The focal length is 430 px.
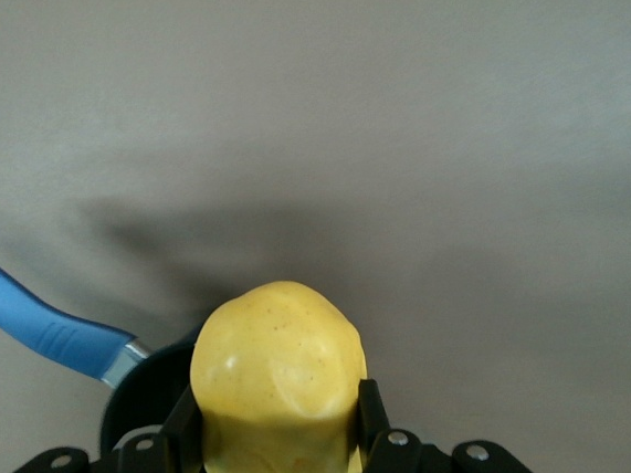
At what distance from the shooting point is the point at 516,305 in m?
0.285

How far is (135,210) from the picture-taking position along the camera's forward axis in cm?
32.1

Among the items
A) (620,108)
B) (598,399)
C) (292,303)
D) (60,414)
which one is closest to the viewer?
(292,303)

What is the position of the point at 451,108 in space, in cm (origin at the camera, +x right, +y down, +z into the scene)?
(8.6, -8.1, 27.3)

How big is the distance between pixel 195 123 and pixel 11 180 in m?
0.164

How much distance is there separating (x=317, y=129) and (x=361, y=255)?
91 mm

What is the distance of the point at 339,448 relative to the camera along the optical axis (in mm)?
127

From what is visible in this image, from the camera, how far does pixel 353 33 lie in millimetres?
277

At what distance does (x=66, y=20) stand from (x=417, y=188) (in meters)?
0.278

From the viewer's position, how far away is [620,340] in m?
0.277

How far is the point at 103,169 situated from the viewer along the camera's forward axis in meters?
0.320

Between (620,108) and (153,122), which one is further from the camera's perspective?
(153,122)

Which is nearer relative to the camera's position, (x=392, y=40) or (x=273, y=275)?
(x=392, y=40)

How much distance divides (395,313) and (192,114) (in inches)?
7.88

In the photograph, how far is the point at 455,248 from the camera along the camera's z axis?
0.286m

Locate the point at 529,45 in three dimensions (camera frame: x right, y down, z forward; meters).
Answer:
(0.130, -0.116, 0.261)

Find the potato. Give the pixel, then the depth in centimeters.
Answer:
[279,398], 12.0 centimeters

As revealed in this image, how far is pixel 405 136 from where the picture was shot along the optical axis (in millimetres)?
281
